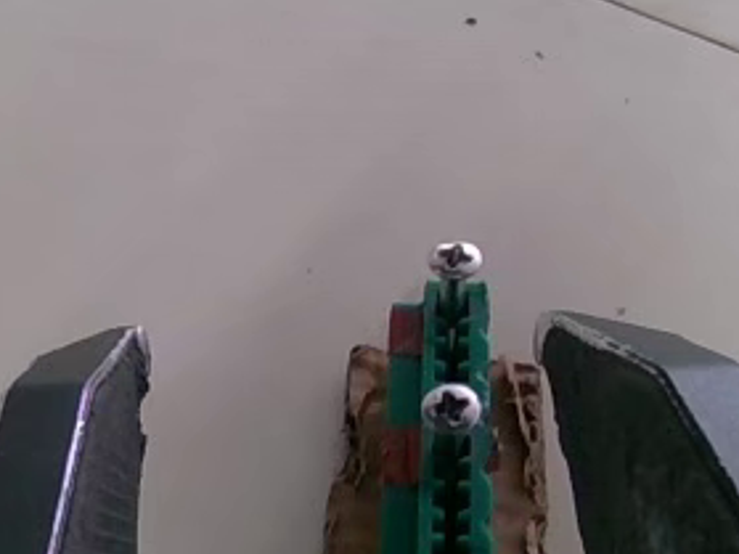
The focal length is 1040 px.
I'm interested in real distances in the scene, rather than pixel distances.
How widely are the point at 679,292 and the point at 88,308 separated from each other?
80 mm

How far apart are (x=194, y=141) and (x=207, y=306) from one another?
0.033 m

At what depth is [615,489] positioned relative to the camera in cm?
10.0

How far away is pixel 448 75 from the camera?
175mm

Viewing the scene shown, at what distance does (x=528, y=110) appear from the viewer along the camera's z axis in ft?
0.558

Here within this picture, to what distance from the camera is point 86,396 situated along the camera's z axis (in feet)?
0.290

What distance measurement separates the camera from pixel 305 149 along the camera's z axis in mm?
163

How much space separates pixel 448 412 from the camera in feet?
0.374

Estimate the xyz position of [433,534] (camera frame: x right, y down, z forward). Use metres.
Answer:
(0.006, 0.026, 0.104)

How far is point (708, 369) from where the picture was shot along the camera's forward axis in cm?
8.3

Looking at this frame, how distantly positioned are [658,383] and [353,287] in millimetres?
68

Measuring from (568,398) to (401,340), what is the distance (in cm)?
2.1

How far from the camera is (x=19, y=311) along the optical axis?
13.9cm

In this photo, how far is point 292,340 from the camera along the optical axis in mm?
139

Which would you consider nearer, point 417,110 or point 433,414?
point 433,414

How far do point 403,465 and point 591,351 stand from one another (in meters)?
0.024

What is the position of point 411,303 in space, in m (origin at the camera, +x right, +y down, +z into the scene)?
(0.005, 0.004, 0.144)

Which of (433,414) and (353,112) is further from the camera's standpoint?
(353,112)

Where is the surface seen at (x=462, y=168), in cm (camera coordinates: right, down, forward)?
(1.4, -1.6, 16.1)

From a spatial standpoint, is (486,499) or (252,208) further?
(252,208)

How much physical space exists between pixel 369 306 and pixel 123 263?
1.40 inches
